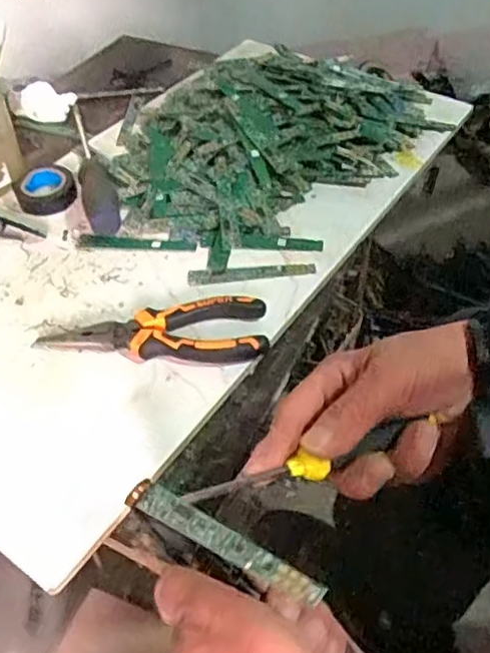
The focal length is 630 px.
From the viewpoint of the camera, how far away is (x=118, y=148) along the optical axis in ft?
1.959

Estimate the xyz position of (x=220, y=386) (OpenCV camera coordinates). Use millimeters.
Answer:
(-16, 39, 425)

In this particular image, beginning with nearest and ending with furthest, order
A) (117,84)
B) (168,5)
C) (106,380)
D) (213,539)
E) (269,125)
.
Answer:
(213,539), (106,380), (269,125), (117,84), (168,5)

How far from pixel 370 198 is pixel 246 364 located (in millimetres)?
207

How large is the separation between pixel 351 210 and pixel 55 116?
0.334 meters

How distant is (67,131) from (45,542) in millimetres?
425

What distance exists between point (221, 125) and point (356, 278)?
48.4cm

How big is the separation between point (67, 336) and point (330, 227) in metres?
0.228

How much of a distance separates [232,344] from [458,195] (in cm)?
87.2

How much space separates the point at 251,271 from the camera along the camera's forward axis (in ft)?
1.612

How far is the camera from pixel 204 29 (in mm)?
1389

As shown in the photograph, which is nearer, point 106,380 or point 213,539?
point 213,539

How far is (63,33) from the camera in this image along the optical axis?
1232 millimetres

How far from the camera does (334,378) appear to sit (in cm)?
35.8

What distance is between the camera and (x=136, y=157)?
0.577 meters

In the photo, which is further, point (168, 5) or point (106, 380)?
point (168, 5)

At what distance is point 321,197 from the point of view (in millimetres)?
543

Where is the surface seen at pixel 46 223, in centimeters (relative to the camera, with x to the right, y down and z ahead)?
(-17.1, -8.9, 53.6)

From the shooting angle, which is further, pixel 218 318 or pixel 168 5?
pixel 168 5

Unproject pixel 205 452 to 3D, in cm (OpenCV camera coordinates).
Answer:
(-2.5, 7.9, 40.5)

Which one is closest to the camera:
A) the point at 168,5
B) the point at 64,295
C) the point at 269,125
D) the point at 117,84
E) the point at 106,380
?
the point at 106,380

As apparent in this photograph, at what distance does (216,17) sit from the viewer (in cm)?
134.5

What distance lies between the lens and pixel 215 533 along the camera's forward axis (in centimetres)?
29.9
